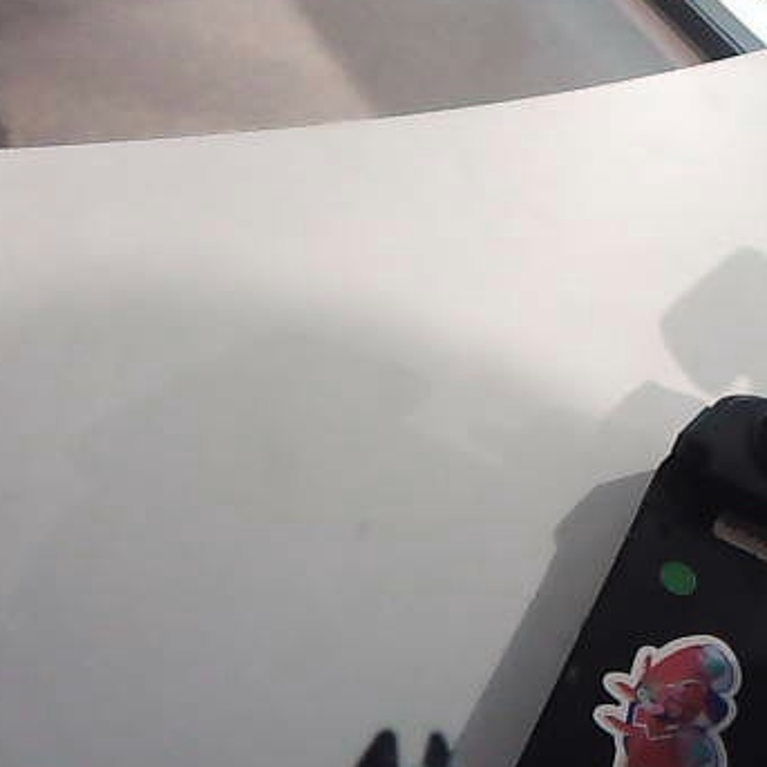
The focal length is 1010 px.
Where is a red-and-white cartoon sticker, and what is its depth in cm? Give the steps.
Pixel: (671, 707)
Opposite edges: (593, 717), (732, 717)
Apparent size = 732 - 593 = 139 px
Actual size ≈ 3.7 cm
Distance from the camera = focal length · actual size / apparent size = 1010 · 3.7 / 139 = 26.9 cm
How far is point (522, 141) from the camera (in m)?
0.435
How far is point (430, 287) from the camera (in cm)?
36.4
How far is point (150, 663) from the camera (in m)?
0.254
